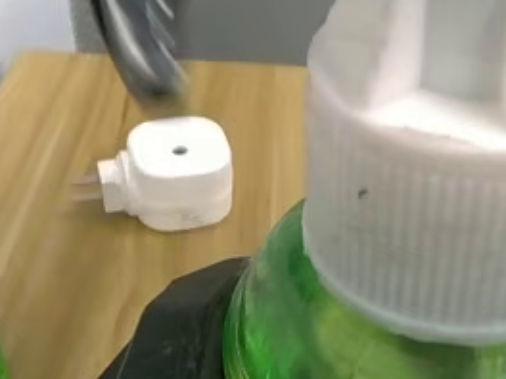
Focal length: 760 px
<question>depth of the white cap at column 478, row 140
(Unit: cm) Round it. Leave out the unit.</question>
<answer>5</answer>
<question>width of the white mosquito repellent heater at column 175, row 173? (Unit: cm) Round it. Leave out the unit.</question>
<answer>7</answer>
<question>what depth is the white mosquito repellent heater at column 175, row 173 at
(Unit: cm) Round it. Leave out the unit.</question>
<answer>37</answer>
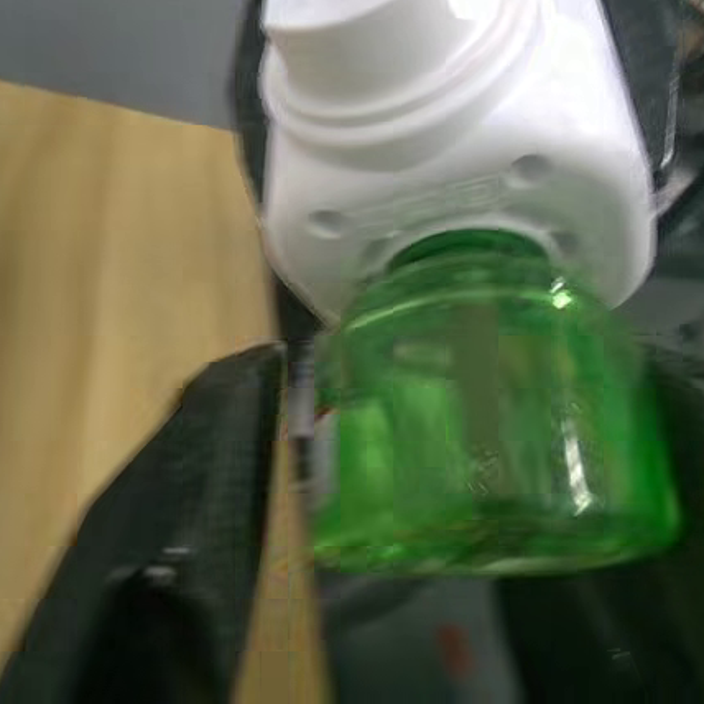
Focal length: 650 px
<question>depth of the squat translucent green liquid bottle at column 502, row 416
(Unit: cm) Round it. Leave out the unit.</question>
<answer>7</answer>
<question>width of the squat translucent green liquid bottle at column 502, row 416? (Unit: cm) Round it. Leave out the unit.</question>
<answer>4</answer>
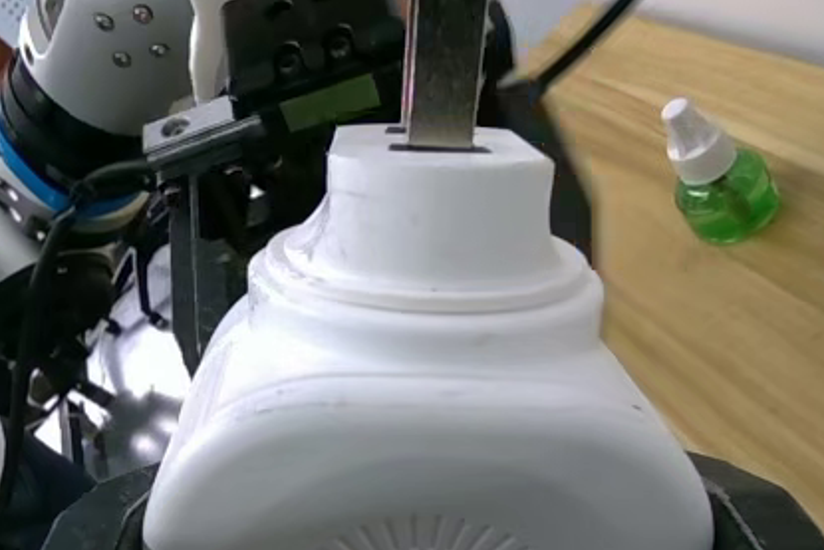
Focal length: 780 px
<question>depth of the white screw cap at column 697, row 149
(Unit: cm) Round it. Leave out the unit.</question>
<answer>40</answer>
